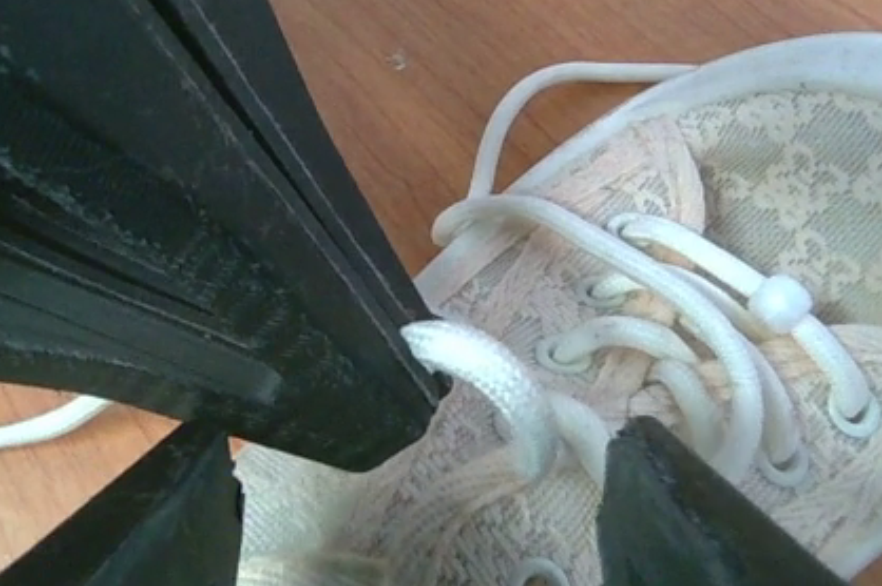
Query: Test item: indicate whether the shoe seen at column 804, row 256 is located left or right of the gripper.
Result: Relative to my fingers, the shoe seen at column 804, row 256 is on my right.
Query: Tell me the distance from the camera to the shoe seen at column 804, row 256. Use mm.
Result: In this image, the depth of the shoe seen at column 804, row 256 is roughly 161 millimetres.
